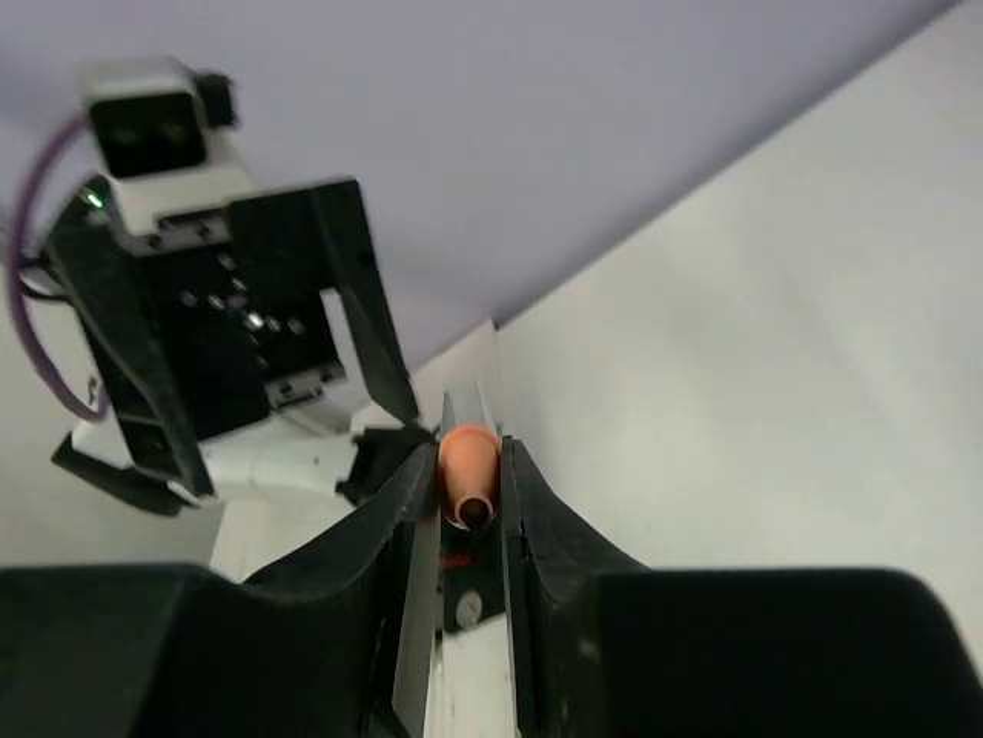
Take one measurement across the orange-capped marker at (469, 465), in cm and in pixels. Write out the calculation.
Physical span ≈ 2.3 cm
Opposite edges: (469, 425), (469, 528)
Span in the image = 528 - 425 = 103 px
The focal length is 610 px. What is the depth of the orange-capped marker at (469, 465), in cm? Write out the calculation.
Depth = focal length · physical span / span in the image = 610 · 2.3 / 103 = 13.6 cm
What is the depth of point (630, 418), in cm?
53.0
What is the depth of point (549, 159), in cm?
64.5
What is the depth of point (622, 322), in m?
0.61
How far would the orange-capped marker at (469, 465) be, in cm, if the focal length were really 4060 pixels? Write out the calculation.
Depth = focal length · physical span / span in the image = 4060 · 2.3 / 103 = 90.7 cm
